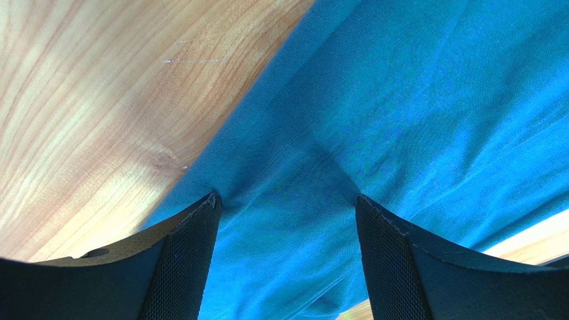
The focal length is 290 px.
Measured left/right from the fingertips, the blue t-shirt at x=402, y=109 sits 5 cm right.
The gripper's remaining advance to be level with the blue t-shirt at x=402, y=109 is 2 cm.
